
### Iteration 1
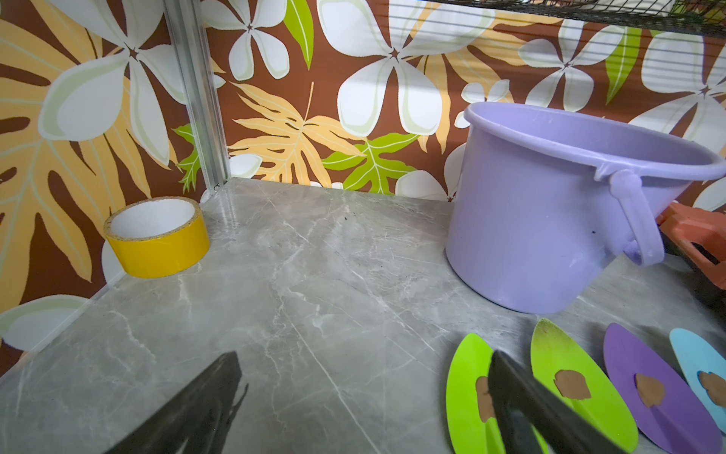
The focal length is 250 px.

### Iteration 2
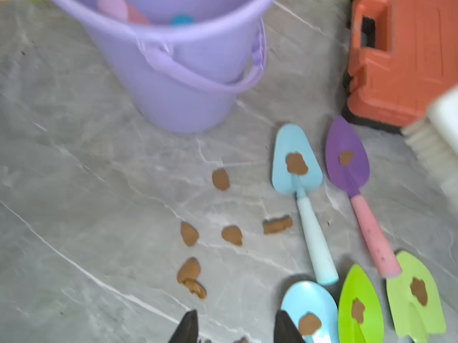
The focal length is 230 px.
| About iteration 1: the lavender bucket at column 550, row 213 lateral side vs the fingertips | Right. |
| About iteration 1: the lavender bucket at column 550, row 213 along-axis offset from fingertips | 13.3 cm. |
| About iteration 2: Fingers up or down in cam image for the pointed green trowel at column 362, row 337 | Down. |
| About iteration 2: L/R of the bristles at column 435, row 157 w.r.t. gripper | Right. |
